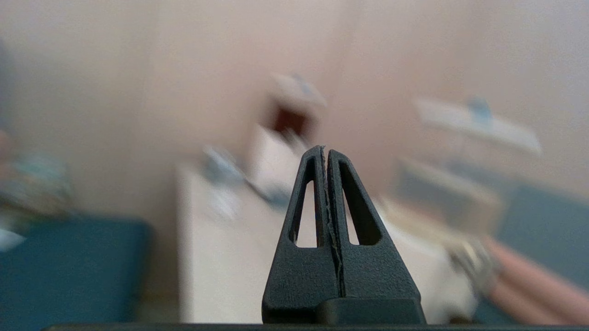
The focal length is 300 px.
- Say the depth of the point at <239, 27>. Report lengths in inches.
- roughly 49 inches
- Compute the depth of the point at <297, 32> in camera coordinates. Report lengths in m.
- roughly 1.33 meters
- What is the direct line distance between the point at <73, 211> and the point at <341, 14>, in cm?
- roughly 144 centimeters
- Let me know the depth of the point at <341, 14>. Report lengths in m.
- roughly 1.37 meters
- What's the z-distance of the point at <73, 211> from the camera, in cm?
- roughly 124 centimeters
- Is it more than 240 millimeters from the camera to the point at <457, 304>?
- yes
